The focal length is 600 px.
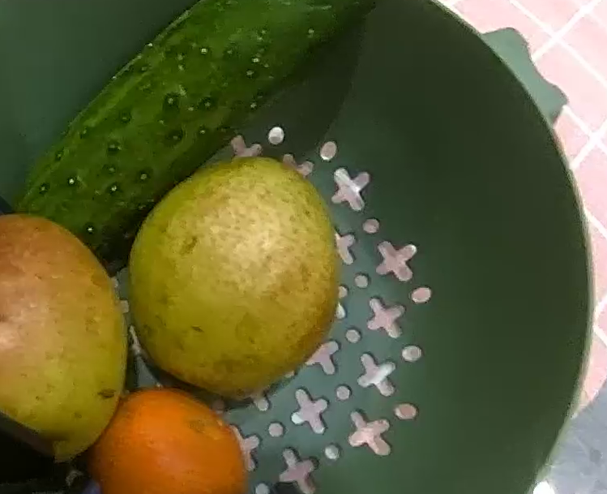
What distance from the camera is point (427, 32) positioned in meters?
0.18

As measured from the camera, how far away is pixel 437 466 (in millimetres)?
160

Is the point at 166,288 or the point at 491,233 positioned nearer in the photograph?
the point at 166,288

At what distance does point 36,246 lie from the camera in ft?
0.45

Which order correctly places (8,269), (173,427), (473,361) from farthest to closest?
(473,361) > (173,427) > (8,269)

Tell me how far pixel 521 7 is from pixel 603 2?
0.220 feet

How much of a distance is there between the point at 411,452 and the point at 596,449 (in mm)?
586

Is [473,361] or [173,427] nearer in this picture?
[173,427]

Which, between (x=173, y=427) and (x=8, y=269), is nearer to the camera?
(x=8, y=269)

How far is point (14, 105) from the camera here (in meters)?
0.18

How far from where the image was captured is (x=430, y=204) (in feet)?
0.68

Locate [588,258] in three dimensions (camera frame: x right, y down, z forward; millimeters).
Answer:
(74, 0, 146)

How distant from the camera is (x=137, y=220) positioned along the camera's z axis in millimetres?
182

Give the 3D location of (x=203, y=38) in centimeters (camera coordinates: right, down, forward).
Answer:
(-2.5, -5.7, 15.6)

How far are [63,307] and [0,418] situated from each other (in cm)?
3.2

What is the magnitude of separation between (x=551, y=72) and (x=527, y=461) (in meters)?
0.21

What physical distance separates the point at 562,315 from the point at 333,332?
8.8 centimetres

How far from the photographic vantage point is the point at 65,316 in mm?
131

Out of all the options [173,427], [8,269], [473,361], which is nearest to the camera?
[8,269]

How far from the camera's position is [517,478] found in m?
0.13

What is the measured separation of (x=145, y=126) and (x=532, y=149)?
4.24 inches

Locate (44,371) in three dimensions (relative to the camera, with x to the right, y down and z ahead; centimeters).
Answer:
(-5.7, 2.7, 12.4)

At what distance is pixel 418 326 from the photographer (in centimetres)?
21.0
